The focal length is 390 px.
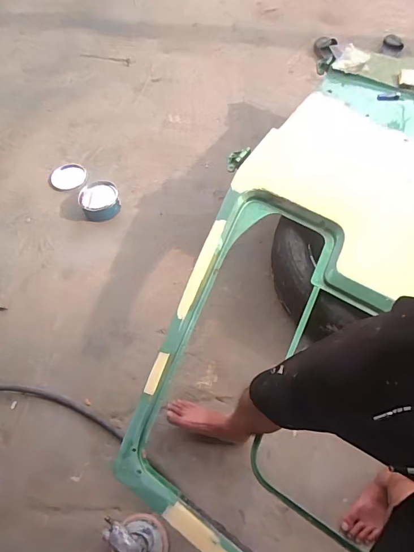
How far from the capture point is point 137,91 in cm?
191.2

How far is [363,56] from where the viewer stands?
1.50m

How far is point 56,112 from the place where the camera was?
1.87 m

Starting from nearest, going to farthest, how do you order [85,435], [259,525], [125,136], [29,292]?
[259,525] → [85,435] → [29,292] → [125,136]

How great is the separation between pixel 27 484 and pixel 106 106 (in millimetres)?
1603

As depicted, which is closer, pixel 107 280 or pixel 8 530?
pixel 8 530

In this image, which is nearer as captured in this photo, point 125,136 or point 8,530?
point 8,530

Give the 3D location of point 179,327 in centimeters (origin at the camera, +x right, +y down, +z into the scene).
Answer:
(-7.5, 13.8, 104.7)

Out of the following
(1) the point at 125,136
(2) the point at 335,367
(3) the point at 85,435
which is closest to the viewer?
(2) the point at 335,367

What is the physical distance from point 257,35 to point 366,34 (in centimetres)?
60.6

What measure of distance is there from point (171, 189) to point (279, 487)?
44.55 inches

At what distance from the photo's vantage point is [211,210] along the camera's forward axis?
5.104 ft

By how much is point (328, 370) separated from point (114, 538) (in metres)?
0.78

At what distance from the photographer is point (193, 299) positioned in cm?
108.2

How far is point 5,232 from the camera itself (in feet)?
4.95

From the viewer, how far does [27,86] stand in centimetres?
199.0

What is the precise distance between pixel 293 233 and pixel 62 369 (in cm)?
84.5

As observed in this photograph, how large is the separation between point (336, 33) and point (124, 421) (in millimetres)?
2325

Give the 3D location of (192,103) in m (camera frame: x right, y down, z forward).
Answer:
(-0.068, -0.817, 1.842)

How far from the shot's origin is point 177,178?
1.64 m

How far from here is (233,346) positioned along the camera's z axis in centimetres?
126.6

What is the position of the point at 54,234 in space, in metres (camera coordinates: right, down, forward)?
(-0.588, -0.160, 1.497)

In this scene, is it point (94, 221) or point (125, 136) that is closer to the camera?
point (94, 221)
